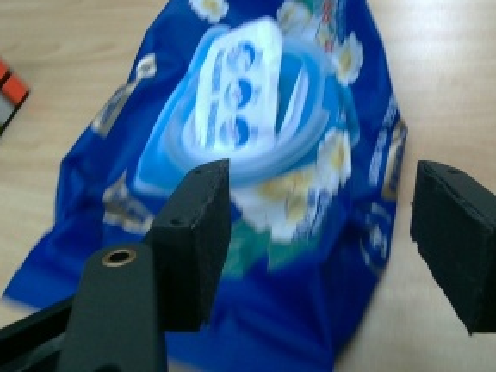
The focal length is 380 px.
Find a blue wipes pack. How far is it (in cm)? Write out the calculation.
Location: (259, 86)
Edge pixels: (113, 95), (393, 216)
Span in pixels = √((393 − 113)² + (216 − 95)²) = 305 px
Real span ≈ 14.4 cm
Depth = focal length × real span ÷ span in pixels = 380 × 14.4 ÷ 305 = 17.9 cm
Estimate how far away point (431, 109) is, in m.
0.194
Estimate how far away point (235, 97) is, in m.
0.172
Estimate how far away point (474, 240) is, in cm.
7.3
